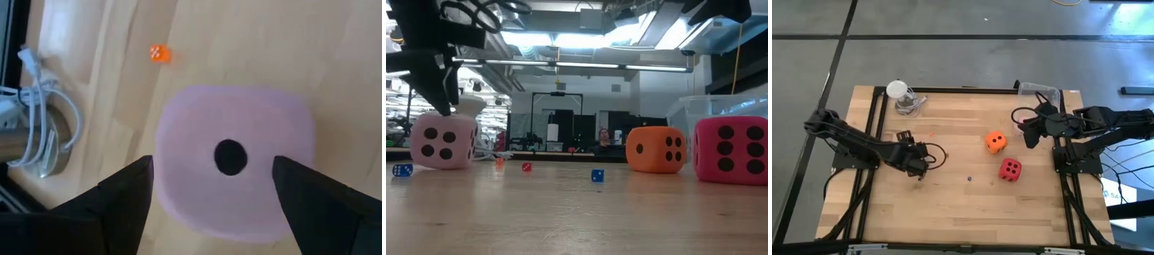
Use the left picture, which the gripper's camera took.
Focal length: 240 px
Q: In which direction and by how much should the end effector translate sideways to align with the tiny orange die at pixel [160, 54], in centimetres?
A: Probably 3.7 cm left.
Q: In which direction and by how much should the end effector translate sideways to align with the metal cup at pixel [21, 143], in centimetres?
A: Probably 19.3 cm left.
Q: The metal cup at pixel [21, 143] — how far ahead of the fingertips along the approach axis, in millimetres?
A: I'd say 137 mm.
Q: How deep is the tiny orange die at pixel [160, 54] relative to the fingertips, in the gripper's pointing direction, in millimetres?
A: 128 mm along the approach axis.
